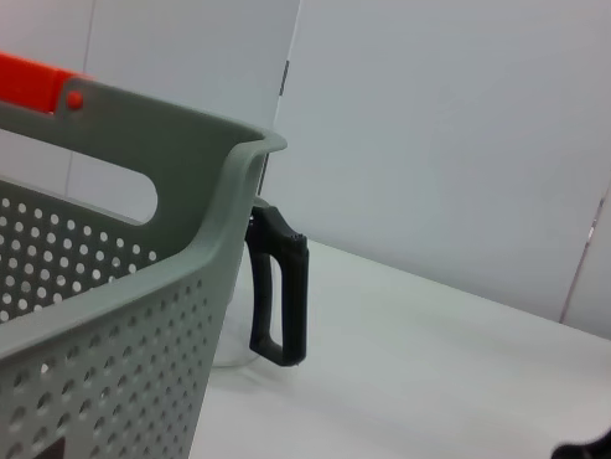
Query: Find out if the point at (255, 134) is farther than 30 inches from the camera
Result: Nope
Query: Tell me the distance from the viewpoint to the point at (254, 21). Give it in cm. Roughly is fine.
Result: Approx. 82 centimetres
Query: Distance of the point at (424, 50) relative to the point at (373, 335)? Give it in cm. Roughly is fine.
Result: Approx. 37 centimetres
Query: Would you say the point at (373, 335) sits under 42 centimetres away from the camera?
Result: Nope
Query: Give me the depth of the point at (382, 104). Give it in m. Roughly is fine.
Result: Approx. 0.90 metres
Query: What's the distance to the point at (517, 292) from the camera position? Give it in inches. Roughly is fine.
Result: Approx. 35 inches
